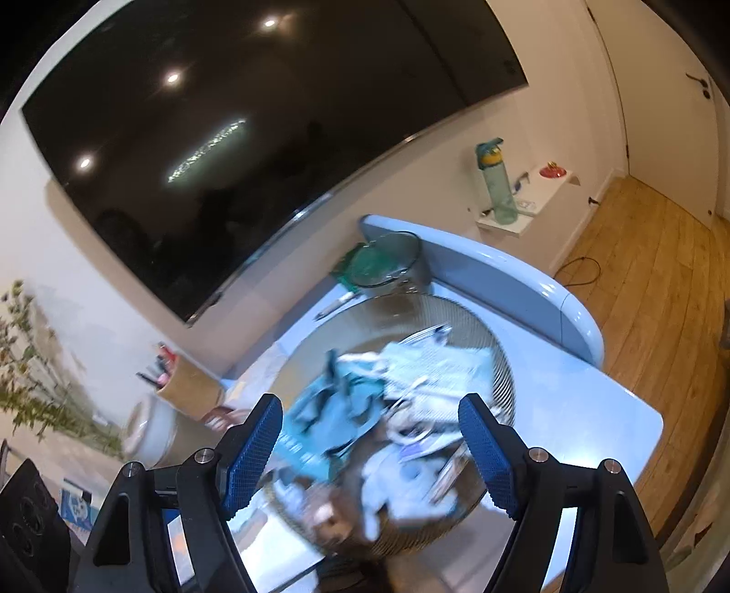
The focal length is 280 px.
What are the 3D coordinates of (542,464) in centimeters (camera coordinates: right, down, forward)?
(5.1, 4.1, 6.3)

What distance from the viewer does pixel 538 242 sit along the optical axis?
95.1 cm

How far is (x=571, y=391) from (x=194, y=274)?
0.48 metres

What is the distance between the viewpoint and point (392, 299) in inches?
13.20

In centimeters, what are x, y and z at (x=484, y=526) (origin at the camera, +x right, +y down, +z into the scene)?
(10.4, 18.0, 18.5)

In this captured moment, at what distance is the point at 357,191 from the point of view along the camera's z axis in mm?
516

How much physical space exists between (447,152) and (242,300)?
1.874ft

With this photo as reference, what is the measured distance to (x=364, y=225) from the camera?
18.89 inches

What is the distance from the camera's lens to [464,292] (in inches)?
14.25

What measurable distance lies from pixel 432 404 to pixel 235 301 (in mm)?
428

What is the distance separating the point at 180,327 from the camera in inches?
17.76

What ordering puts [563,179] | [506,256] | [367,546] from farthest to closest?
[563,179] → [506,256] → [367,546]

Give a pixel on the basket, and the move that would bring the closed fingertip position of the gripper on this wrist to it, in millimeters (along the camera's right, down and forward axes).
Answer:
(502, 388), offset (107, 16, 73)

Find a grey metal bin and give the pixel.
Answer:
(393, 265)

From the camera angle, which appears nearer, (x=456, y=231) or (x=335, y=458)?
(x=335, y=458)

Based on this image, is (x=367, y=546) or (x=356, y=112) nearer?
(x=367, y=546)

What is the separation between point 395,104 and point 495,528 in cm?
58.2

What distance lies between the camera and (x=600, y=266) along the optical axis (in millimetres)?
1029

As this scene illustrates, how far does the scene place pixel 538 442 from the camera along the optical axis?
0.692ft
